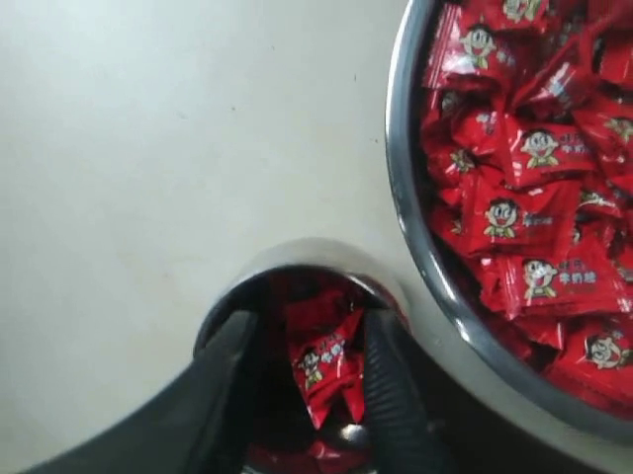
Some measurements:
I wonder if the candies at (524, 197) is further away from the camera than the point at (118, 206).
no
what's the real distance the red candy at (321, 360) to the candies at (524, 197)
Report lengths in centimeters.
about 9.6 centimeters
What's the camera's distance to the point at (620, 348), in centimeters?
about 18.9 centimeters
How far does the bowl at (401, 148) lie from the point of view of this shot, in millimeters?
about 176 millimeters
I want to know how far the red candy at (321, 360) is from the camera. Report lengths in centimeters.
about 18.4 centimeters
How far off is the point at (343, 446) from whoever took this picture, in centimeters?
about 16.8 centimeters
